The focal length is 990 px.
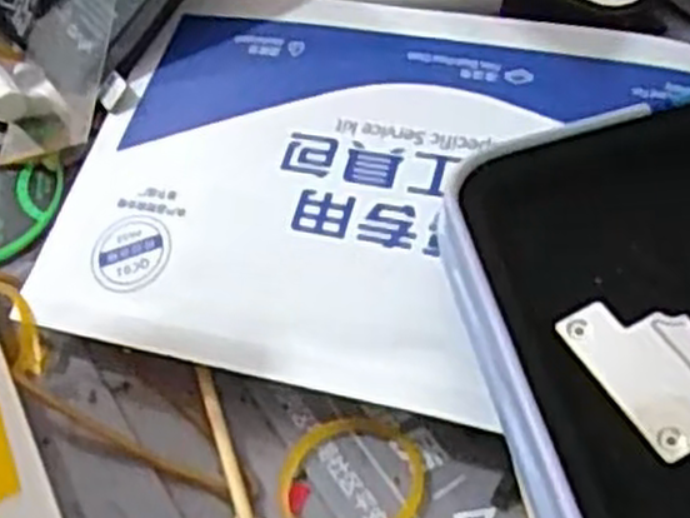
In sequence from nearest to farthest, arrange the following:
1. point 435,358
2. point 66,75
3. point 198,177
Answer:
point 435,358, point 198,177, point 66,75

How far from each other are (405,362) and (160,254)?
50 mm

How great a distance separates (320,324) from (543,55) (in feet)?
0.22

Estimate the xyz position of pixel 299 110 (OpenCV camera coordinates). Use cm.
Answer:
(-0.9, -2.9, 19.0)

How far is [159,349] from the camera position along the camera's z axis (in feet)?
0.57

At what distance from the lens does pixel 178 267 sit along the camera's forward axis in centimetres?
18.2

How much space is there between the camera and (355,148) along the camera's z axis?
18.5cm

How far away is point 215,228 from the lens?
0.601ft

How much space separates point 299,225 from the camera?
0.589ft

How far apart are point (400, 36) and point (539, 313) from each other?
0.243 ft

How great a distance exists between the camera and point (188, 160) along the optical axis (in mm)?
190

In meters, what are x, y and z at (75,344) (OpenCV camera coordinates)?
(-0.049, 0.015, 0.184)

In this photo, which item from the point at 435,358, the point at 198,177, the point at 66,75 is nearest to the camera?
the point at 435,358

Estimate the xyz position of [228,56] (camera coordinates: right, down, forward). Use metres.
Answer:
(-0.024, -0.042, 0.202)

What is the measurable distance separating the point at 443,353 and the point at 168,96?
7.9 cm

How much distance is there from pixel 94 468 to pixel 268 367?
33mm

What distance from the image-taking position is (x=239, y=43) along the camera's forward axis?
203mm

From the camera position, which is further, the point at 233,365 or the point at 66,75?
the point at 66,75

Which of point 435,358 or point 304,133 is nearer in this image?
point 435,358

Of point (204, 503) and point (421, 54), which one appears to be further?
point (421, 54)

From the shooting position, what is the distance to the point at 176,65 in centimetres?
20.3

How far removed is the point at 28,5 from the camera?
223 millimetres

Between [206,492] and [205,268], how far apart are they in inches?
1.52
